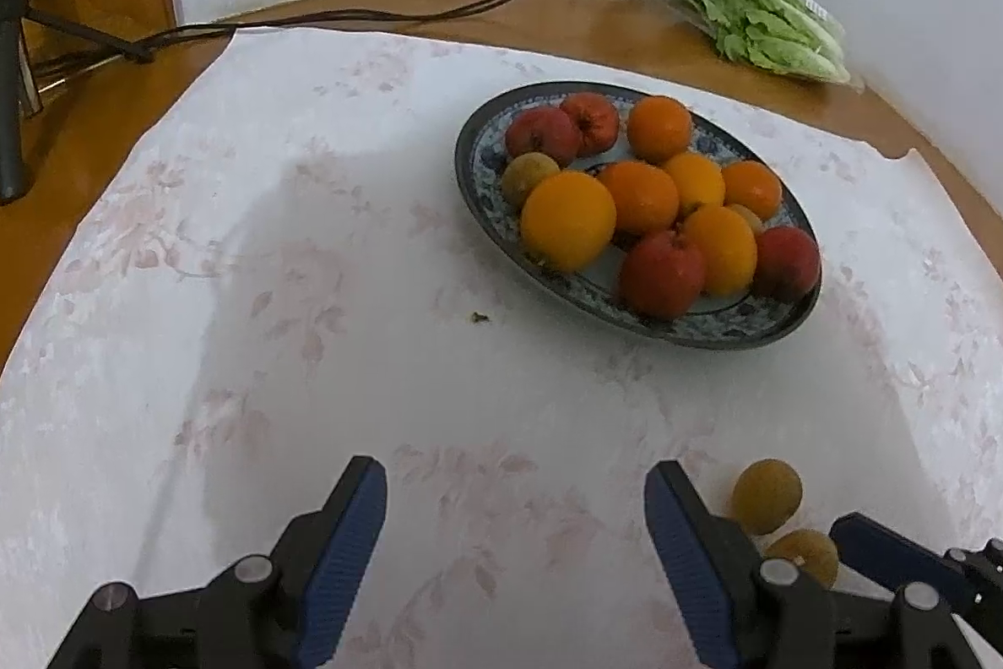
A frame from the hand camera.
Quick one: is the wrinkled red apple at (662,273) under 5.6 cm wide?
Yes.
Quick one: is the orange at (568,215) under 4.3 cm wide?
Yes.
